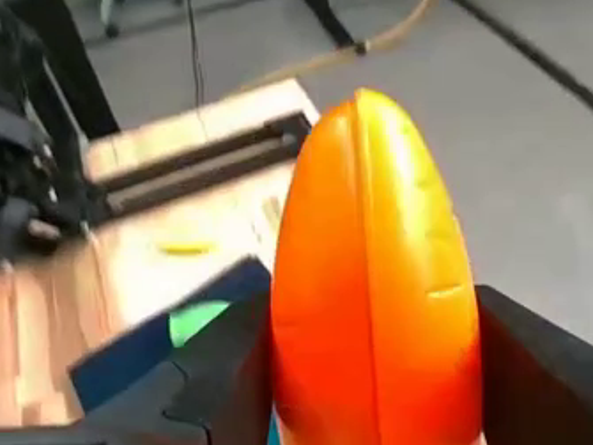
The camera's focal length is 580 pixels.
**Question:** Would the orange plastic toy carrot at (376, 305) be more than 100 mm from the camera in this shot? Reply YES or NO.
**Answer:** NO

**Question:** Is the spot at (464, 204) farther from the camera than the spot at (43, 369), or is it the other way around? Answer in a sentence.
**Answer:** The spot at (464, 204) is deeper.

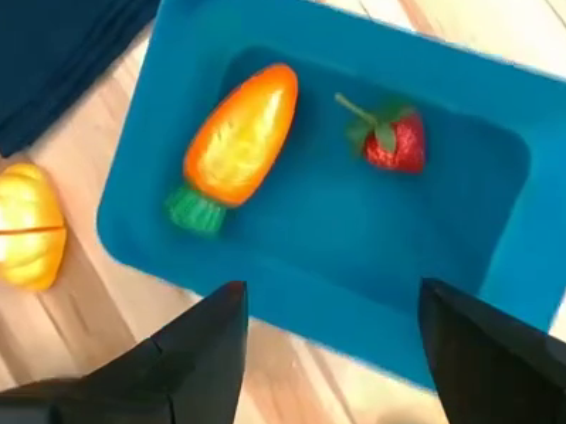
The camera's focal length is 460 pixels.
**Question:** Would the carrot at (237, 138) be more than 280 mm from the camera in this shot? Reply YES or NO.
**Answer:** NO

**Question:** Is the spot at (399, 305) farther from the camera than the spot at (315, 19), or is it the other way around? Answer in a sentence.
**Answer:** The spot at (399, 305) is deeper.

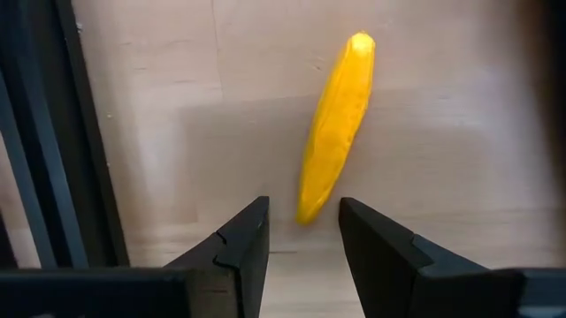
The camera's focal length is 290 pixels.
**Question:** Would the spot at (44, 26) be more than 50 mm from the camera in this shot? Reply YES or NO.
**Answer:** YES

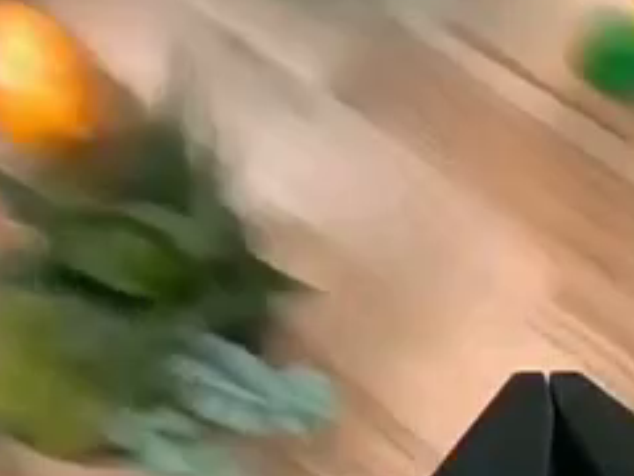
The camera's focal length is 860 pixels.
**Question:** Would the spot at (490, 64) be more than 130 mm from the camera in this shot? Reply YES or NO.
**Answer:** YES

